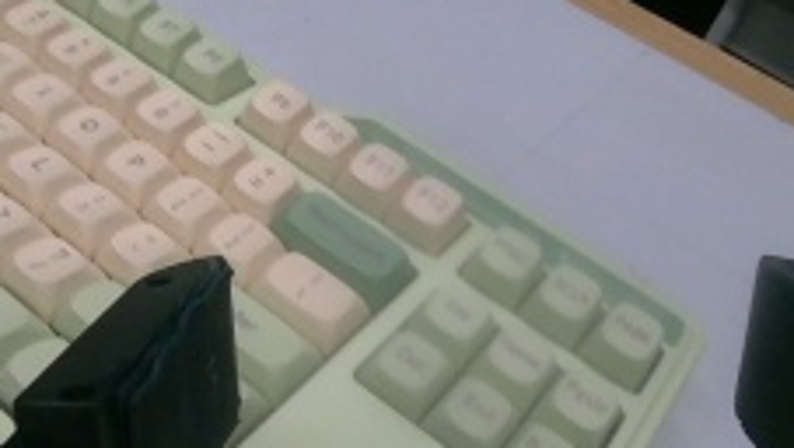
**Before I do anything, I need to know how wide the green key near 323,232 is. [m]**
It's about 0.017 m across.

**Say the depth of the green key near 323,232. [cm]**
Close to 19.9 cm.

